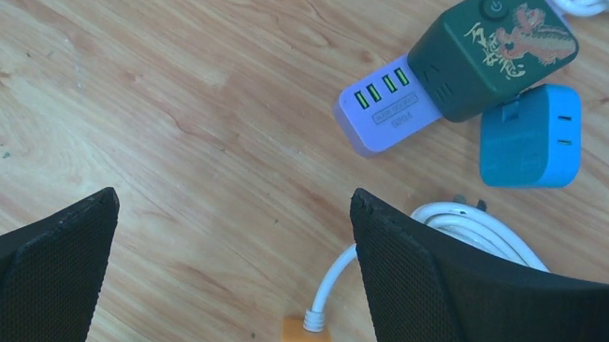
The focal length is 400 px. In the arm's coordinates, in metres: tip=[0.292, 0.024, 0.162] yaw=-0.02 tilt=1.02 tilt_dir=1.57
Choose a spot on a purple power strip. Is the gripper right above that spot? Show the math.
Purple power strip: pixel (383, 109)
Going straight down, the gripper lands at: (250, 201)
Offset right in the image: about 0.090 m
Offset up in the image: about 0.060 m
Image right, in the arm's axes = (cos(yaw), sin(yaw)) = (cos(-0.02), sin(-0.02)) = (1.000, -0.020)
Image up, in the arm's axes = (-sin(yaw), cos(yaw)) = (0.020, 1.000)
Move = offset right * image right + offset up * image up = 0.090 * (1.000, -0.020) + 0.060 * (0.020, 1.000) = (0.091, 0.058) m
Goal = tip + move = (0.292, 0.024) + (0.091, 0.058) = (0.383, 0.082) m
Distance to move = sqrt(0.091^2 + 0.058^2) = 0.108 m
Lined up (within 0.02 m)? 0.108 >= 0.02, so no
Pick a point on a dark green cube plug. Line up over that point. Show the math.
Dark green cube plug: pixel (499, 41)
Going straight down, the gripper lands at: (250, 201)
Offset right in the image: about 0.133 m
Offset up in the image: about 0.081 m
Image right, in the arm's axes = (cos(yaw), sin(yaw)) = (cos(-0.02), sin(-0.02)) = (1.000, -0.020)
Image up, in the arm's axes = (-sin(yaw), cos(yaw)) = (0.020, 1.000)
Move = offset right * image right + offset up * image up = 0.133 * (1.000, -0.020) + 0.081 * (0.020, 1.000) = (0.135, 0.078) m
Goal = tip + move = (0.292, 0.024) + (0.135, 0.078) = (0.427, 0.102) m
Distance to move = sqrt(0.135^2 + 0.078^2) = 0.156 m
Already lined up (within 0.02 m)? 0.156 >= 0.02, so no
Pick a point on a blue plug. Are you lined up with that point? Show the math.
Blue plug: pixel (531, 149)
Going straight down, the gripper lands at: (250, 201)
Offset right in the image: about 0.156 m
Offset up in the image: about 0.026 m
Image right, in the arm's axes = (cos(yaw), sin(yaw)) = (cos(-0.02), sin(-0.02)) = (1.000, -0.020)
Image up, in the arm's axes = (-sin(yaw), cos(yaw)) = (0.020, 1.000)
Move = offset right * image right + offset up * image up = 0.156 * (1.000, -0.020) + 0.026 * (0.020, 1.000) = (0.157, 0.023) m
Goal = tip + move = (0.292, 0.024) + (0.157, 0.023) = (0.449, 0.047) m
Distance to move = sqrt(0.157^2 + 0.023^2) = 0.159 m
Lined up (within 0.02 m)? 0.159 >= 0.02, so no
